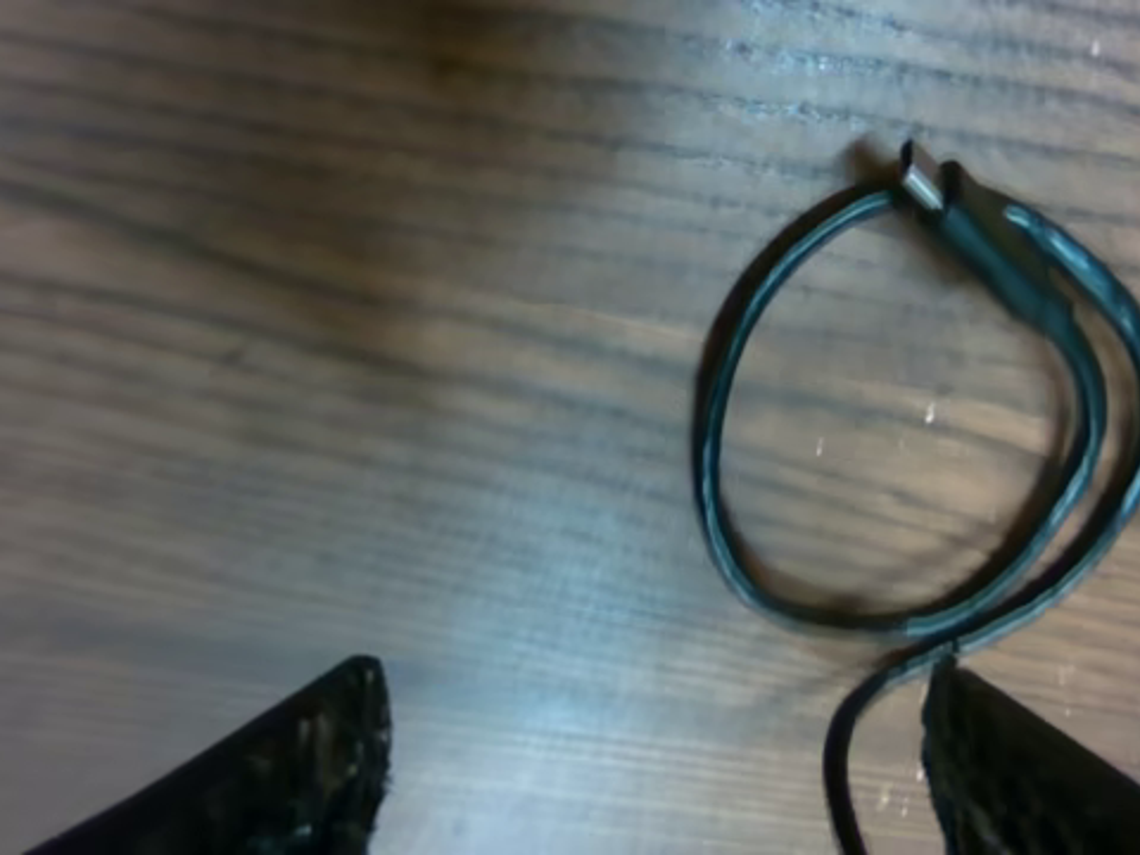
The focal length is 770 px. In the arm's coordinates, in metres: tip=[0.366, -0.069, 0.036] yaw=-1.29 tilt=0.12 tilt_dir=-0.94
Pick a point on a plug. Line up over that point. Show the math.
Plug: at (927, 172)
Where the gripper would land: (635, 524)
Gap right in the image ≈ 0.043 m
Gap up in the image ≈ 0.058 m
Image right, in the arm's axes = (cos(yaw), sin(yaw)) = (cos(-1.29), sin(-1.29)) = (0.277, -0.961)
Image up, in the arm's axes = (-sin(yaw), cos(yaw)) = (0.961, 0.277)
Move = gap right · image right + gap up · image up = 0.043 · (0.277, -0.961) + 0.058 · (0.961, 0.277) = (0.068, -0.025) m
Target = tip + move = (0.366, -0.069) + (0.068, -0.025) = (0.434, -0.094) m
Distance to move = √(0.068² + (-0.025)²) = 0.072 m
Lined up already (within 0.02 m)? 0.072 ≥ 0.02, so no
